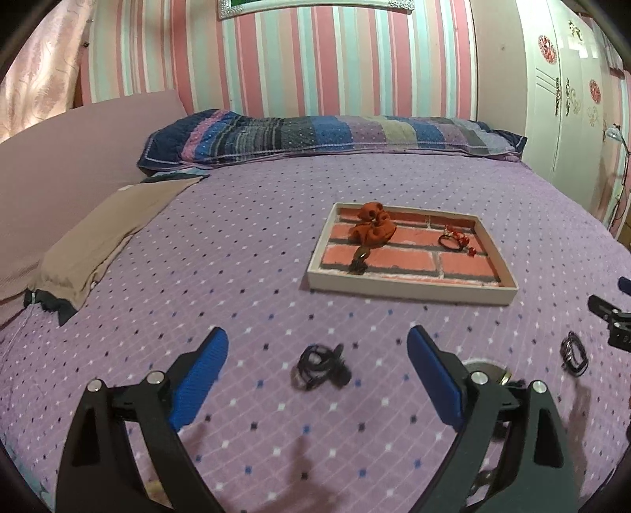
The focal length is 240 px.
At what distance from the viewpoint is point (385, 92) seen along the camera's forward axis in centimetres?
137.3

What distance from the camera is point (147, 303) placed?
1.139 ft

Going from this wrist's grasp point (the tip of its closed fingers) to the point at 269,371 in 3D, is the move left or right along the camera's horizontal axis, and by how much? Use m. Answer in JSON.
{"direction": "left", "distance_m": 0.052}

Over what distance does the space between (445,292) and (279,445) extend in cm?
28.4

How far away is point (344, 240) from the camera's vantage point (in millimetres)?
461

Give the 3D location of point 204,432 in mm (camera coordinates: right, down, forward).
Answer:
(-117, 182, 187)

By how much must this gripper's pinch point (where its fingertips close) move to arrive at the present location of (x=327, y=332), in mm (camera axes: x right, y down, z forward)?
(15, 57, 166)

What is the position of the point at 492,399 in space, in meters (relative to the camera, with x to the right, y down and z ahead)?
(0.056, 0.044, 0.052)

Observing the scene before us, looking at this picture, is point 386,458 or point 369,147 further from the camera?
point 369,147

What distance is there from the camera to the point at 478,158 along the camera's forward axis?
1.024 meters

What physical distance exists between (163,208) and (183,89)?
1.346 m

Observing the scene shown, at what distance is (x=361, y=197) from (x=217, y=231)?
369mm

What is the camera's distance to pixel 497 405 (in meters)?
0.049

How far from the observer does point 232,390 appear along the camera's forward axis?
23.1 centimetres

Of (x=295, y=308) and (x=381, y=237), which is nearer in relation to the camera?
(x=295, y=308)

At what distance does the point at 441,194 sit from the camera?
61.8cm

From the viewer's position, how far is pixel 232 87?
4.376 ft

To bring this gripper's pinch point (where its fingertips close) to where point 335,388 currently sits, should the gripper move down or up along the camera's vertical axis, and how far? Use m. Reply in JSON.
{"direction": "down", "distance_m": 0.103}

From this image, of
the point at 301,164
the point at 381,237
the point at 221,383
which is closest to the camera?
the point at 221,383

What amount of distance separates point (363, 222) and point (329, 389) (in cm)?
31.5

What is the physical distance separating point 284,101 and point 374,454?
5.951 ft

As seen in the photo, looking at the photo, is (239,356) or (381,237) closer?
(239,356)

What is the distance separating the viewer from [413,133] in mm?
1008

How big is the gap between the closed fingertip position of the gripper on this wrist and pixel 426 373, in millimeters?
66

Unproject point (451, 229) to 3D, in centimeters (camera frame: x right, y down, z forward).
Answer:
(29.1, -6.3, 46.2)

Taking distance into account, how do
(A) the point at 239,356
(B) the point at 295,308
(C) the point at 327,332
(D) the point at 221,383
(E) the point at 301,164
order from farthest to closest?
(E) the point at 301,164, (B) the point at 295,308, (C) the point at 327,332, (A) the point at 239,356, (D) the point at 221,383

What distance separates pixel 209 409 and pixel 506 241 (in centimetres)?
62.5
